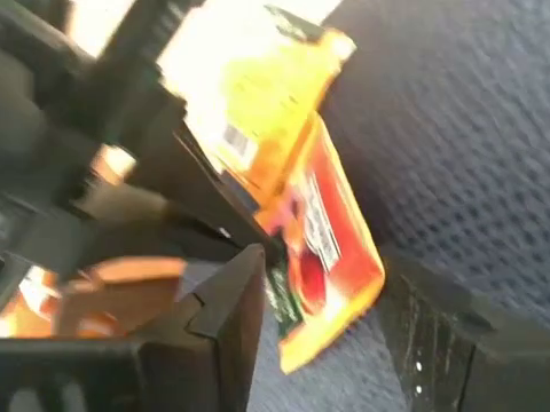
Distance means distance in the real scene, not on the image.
point column 328, row 377 ↔ point column 291, row 274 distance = 4.1 cm
lens-to-point column 462, row 369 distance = 6.3 cm
sensor-to-point column 291, row 274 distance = 15.2 cm
